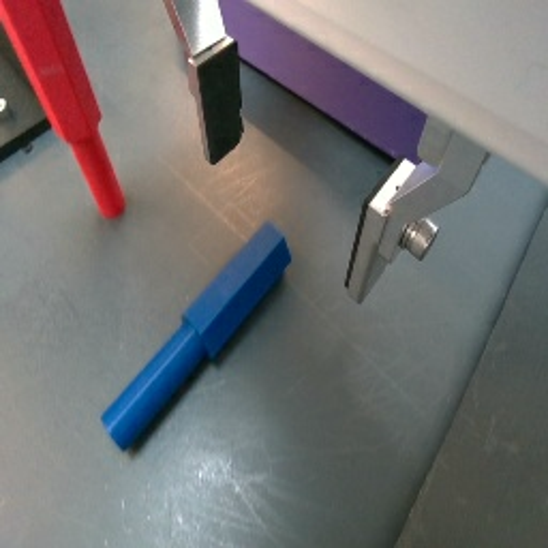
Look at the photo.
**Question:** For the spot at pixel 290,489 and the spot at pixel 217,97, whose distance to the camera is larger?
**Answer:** the spot at pixel 217,97

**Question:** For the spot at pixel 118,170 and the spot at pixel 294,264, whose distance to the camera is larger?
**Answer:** the spot at pixel 118,170

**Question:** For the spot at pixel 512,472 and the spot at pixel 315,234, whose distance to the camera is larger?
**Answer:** the spot at pixel 315,234

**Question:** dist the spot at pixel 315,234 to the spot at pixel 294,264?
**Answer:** 2.0cm

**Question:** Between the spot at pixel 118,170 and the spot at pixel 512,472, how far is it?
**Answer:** 22.8cm

